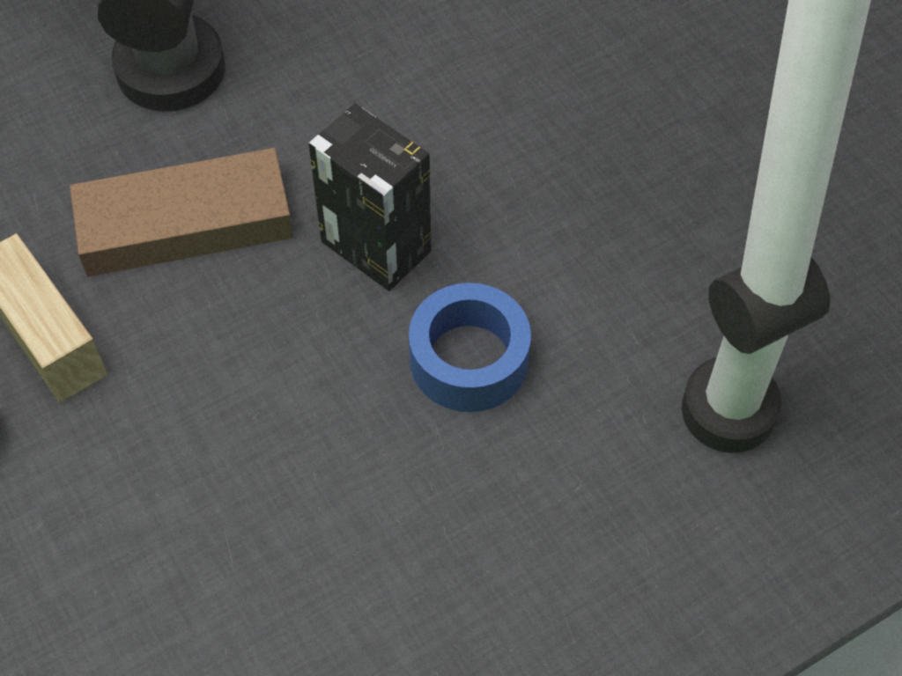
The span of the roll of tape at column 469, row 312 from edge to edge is 0.11 metres.
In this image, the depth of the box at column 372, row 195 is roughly 1.29 metres.
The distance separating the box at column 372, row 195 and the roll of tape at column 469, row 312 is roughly 0.16 metres.
